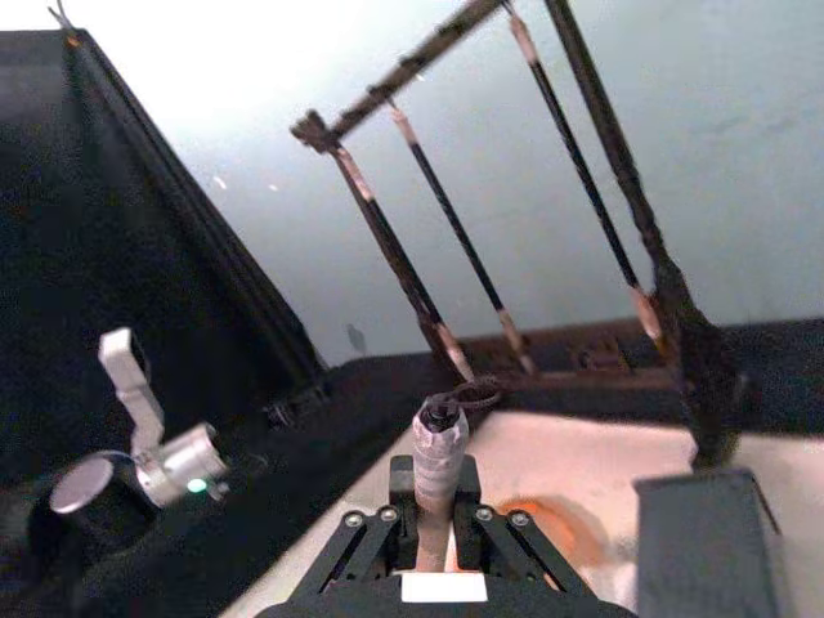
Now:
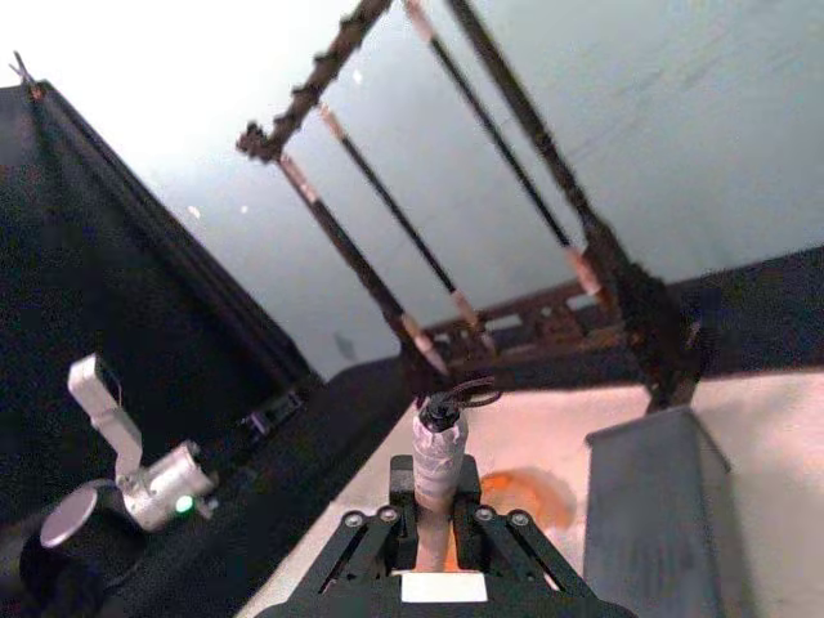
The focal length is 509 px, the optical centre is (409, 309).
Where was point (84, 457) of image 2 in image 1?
[83, 417]
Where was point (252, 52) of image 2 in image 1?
[311, 33]
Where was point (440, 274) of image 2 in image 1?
[490, 291]
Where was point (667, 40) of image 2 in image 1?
[755, 87]
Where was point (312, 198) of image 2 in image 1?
[366, 196]
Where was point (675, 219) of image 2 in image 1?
[726, 264]
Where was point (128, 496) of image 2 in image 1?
[142, 471]
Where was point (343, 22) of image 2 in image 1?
[438, 30]
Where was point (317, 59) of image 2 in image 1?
[401, 62]
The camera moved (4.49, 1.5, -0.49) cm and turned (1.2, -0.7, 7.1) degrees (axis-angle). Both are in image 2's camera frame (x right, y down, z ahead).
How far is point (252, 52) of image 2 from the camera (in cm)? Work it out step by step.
Match in image 1: (311, 33)
Lens distortion: small
With the camera's turn undone = (311, 33) rotated by (-1.2, 0.7, -7.1) degrees = (286, 61)
Parallax in x = 286 - 252 = 34 px
Pixels from centre = 286 - 409 = -123 px
Depth = (focal length · move right - pixels from centre · move ahead) / parallax = (509 · 4.49 - (-123) · (-0.49)) / 34 = (2285.41 - 60.27) / 34 = 2225.14 / 34 = 65.4 cm
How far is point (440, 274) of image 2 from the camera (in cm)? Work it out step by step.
Match in image 1: (490, 291)
Lens distortion: small
With the camera's turn undone = (490, 291) rotated by (-1.2, 0.7, -7.1) degrees = (494, 291)
Parallax in x = 494 - 440 = 54 px
Pixels from centre = 494 - 409 = 85 px
Depth = (focal length · move right - pixels from centre · move ahead) / parallax = (509 · 4.49 - 85 · (-0.49)) / 54 = (2285.41 - (-41.65)) / 54 = 2327.06 / 54 = 43.1 cm
